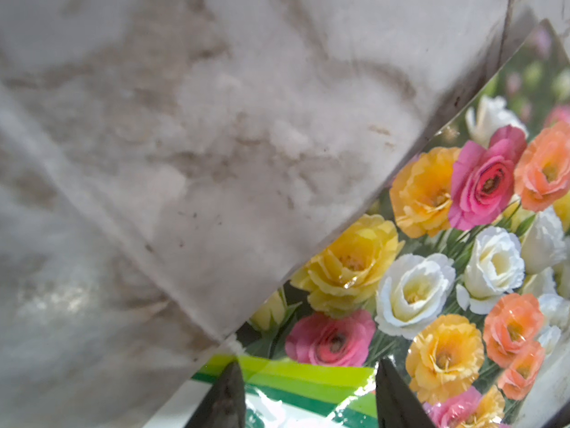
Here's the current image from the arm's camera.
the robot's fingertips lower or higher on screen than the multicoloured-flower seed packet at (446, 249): lower
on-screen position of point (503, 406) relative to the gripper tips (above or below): below
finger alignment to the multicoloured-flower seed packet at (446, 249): right 4.5 centimetres / up 3.0 centimetres
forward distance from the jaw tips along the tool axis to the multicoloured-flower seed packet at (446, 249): 2.1 centimetres
